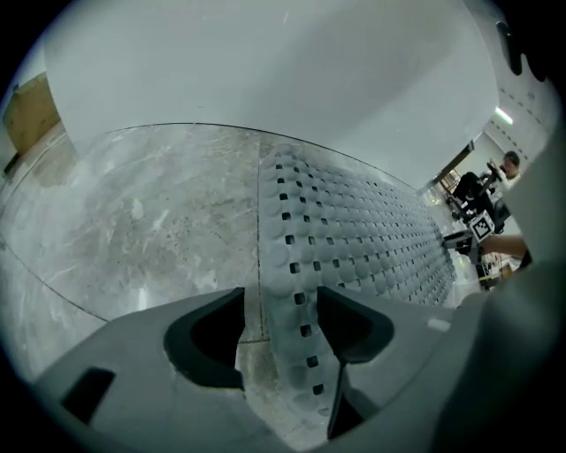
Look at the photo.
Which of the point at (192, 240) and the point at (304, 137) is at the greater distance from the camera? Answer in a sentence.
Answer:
Of the point at (192, 240) and the point at (304, 137), the one with the larger depth is the point at (304, 137).
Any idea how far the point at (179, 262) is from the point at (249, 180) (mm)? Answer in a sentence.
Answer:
The point at (179, 262) and the point at (249, 180) are 134 mm apart.
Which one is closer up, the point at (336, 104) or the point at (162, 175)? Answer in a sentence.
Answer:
Weighing the point at (336, 104) against the point at (162, 175) for camera distance, the nearer is the point at (162, 175).
